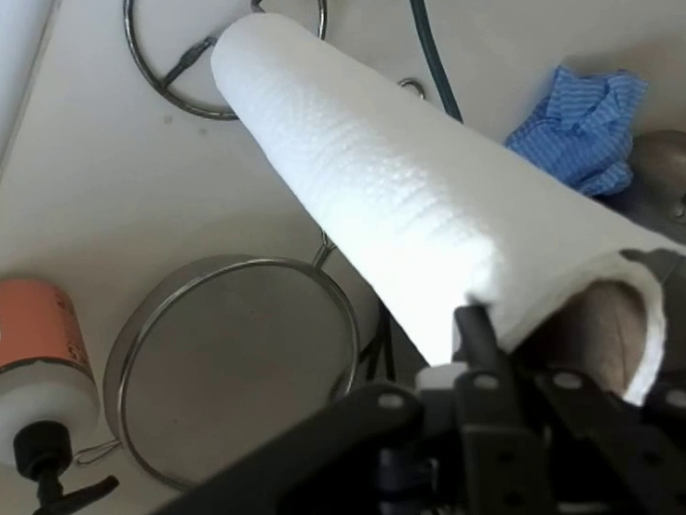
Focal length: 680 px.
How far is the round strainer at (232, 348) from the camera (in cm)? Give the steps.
Physical size ~ 20.1 cm
Edge pixels: (109, 424), (337, 285)
Apparent size = sqrt((337 - 109)**2 + (424 - 285)**2) = 267 px
Depth = focal length * physical size / apparent size = 680 * 20.1 / 267 = 51.2 cm
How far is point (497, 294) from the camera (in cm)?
15.4
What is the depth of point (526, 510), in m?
0.09
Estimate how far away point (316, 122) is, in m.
0.23
